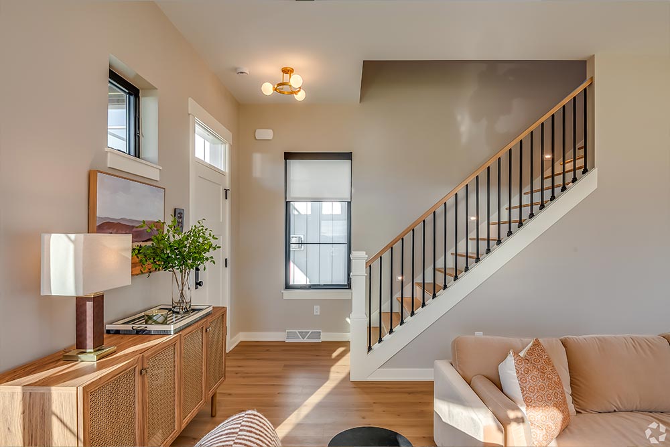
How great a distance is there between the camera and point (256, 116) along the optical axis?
4.81 metres

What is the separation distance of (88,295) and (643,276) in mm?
4276

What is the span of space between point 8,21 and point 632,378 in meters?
3.40

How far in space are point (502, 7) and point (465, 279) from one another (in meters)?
2.16

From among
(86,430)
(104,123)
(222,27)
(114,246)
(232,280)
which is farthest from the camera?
(232,280)

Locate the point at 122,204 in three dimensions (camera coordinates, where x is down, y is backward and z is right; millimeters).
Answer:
(-113, -2252, -1238)

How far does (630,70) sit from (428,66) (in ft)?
6.57

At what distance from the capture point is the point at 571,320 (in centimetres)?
352

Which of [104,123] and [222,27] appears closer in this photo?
[104,123]

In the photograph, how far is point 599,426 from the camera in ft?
6.29

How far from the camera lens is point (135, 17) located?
244cm

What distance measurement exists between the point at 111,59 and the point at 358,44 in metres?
1.90

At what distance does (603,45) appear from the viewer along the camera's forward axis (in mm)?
3363

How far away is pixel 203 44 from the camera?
3.27 meters

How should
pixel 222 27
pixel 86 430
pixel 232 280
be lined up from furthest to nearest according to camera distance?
1. pixel 232 280
2. pixel 222 27
3. pixel 86 430

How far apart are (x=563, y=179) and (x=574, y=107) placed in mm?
655

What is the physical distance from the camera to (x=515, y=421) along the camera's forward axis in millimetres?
1664

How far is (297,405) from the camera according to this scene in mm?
3021

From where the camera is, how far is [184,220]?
3184 millimetres

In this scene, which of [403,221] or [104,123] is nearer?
[104,123]

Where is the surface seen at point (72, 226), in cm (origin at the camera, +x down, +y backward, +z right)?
(2, -188, -128)

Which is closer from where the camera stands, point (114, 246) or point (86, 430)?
point (86, 430)

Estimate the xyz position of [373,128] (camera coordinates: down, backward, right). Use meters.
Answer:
(-1.17, -4.75, 0.47)
